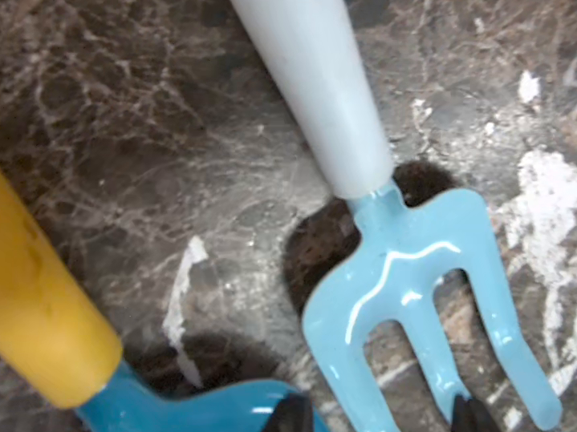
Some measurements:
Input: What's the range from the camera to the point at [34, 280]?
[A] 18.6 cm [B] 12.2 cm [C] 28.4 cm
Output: [B] 12.2 cm
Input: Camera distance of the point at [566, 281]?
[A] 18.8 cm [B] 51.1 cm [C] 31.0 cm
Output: [A] 18.8 cm
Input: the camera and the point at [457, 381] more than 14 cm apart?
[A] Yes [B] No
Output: [A] Yes
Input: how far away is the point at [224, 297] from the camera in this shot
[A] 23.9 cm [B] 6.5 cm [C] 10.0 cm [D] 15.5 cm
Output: [D] 15.5 cm
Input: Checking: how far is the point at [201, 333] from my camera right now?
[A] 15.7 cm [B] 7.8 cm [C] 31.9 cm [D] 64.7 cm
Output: [A] 15.7 cm
